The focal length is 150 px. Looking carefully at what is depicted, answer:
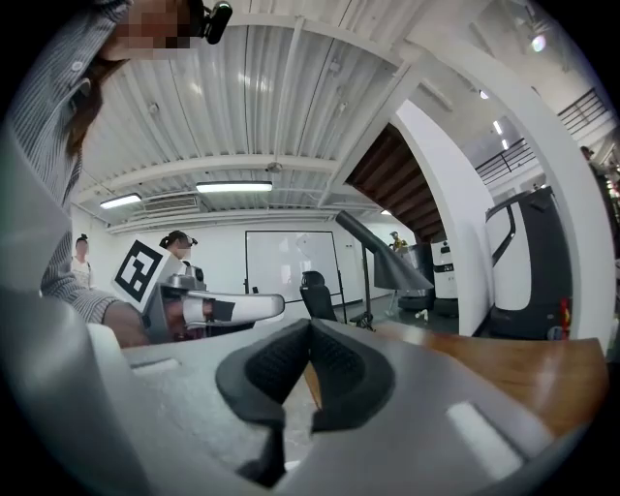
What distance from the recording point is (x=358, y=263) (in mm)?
3744

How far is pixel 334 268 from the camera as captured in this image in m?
2.01

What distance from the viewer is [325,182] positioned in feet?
9.17

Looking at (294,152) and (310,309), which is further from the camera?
(294,152)

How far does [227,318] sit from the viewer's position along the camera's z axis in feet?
0.37

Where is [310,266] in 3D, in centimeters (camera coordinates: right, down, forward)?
(-1.0, 25.6, 188.6)

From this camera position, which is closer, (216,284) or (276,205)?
(216,284)

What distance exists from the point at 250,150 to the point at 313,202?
1.97 metres

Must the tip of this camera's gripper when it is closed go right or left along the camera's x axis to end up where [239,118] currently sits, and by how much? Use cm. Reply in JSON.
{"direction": "left", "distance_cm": 86.4}

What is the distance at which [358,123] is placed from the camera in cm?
146.6

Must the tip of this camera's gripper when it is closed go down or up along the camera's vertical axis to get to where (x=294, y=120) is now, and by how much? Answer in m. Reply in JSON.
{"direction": "up", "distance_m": 1.657}

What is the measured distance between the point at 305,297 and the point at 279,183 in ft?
7.09

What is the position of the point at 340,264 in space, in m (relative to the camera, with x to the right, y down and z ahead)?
(0.729, 0.443, 3.587)

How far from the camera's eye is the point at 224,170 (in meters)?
2.06

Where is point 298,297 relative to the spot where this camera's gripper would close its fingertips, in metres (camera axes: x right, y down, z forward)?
(-0.142, 0.557, 1.596)

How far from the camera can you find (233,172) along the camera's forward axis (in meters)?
2.16

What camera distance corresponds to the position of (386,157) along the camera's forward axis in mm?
1929

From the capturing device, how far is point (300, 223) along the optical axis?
358.7 cm

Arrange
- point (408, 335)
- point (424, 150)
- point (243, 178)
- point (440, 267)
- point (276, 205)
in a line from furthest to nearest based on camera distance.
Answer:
point (276, 205), point (243, 178), point (440, 267), point (424, 150), point (408, 335)

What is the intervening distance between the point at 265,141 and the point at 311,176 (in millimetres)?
1077

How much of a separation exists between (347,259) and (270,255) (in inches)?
95.41

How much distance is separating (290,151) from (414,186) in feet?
6.77

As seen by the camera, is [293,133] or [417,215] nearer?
[293,133]

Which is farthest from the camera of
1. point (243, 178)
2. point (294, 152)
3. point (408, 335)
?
point (243, 178)

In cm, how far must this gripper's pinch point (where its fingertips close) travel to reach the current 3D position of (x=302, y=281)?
142.7

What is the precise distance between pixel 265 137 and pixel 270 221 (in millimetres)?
1919

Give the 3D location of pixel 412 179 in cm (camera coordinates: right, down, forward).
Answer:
(166.4, -111.5, 201.2)
